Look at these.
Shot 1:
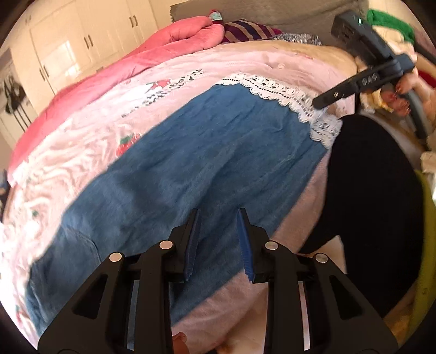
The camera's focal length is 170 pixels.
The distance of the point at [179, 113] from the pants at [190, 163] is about ten centimetres.
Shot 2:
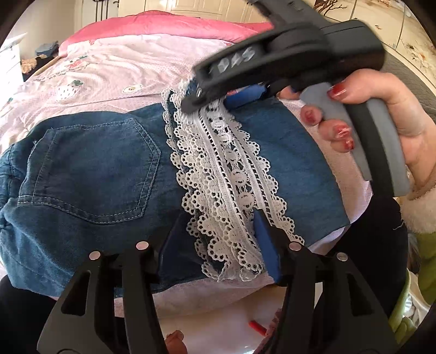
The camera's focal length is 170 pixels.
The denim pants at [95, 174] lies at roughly ten centimetres from the camera.
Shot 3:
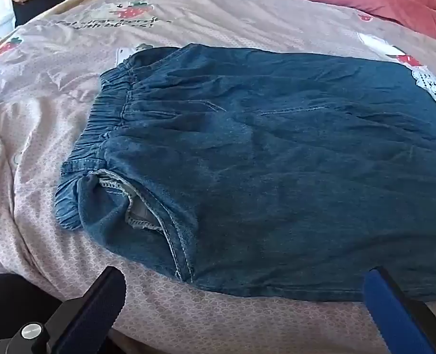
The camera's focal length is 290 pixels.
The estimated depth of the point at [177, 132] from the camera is twenty-five centimetres.
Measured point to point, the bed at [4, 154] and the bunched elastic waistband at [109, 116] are twelve centimetres apart.
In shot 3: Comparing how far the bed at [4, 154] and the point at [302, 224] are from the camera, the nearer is the point at [302, 224].
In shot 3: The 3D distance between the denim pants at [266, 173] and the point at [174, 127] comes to nine centimetres.
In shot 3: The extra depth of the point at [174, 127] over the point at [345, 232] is six centimetres.
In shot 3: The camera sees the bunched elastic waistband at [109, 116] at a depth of twenty-five centimetres.
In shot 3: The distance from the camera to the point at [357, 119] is twenty-seven centimetres.
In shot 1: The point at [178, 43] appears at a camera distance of seventy-two centimetres.
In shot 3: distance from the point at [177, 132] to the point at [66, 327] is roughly twenty centimetres
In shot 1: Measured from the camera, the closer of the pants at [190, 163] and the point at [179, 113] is the pants at [190, 163].
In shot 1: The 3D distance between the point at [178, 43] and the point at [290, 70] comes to seventy-three centimetres.
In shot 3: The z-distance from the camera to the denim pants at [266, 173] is twenty-two centimetres.
